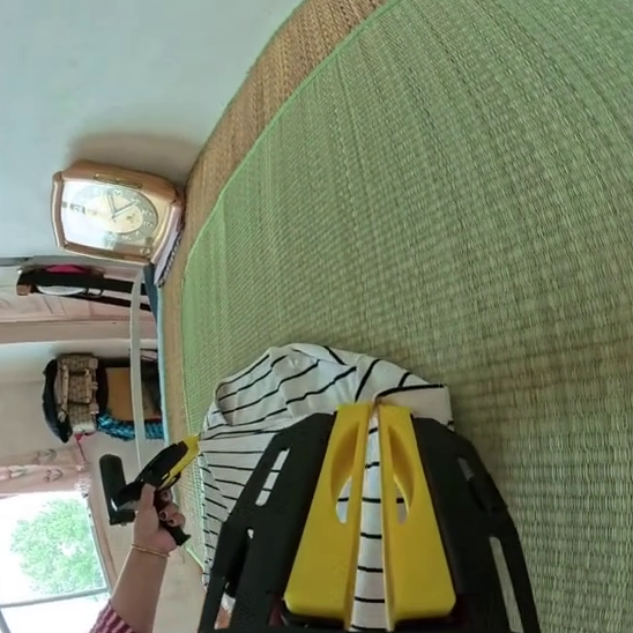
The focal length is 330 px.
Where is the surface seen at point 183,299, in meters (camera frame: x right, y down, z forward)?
(-0.279, -0.045, 0.675)

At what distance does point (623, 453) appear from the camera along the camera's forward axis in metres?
0.08

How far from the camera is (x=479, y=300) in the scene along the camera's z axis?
0.474ft

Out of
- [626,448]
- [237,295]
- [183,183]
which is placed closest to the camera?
[626,448]

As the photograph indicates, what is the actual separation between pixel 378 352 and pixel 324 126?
0.22 m

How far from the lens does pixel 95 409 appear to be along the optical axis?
160.2 cm

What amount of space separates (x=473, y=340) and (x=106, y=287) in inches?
45.45

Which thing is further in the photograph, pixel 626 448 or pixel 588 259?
pixel 588 259

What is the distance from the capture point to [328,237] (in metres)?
0.26

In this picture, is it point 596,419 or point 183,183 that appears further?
point 183,183

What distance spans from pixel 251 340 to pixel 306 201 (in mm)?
157

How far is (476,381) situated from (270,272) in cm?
24.1

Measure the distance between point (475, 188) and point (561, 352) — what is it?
3.76 inches

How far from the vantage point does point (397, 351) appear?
0.18 meters

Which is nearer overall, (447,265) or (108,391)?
(447,265)

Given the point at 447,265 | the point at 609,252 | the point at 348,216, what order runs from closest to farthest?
the point at 609,252 < the point at 447,265 < the point at 348,216

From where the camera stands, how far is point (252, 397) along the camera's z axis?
1.127 ft

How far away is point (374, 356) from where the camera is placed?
19.9cm

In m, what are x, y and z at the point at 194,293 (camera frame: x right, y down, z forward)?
(-0.222, -0.048, 0.592)

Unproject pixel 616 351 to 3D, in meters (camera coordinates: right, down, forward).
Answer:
(0.112, 0.005, 0.089)

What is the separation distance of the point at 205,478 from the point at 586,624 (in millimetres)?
506

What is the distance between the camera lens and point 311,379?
0.24 m

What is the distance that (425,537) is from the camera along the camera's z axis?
0.06 m
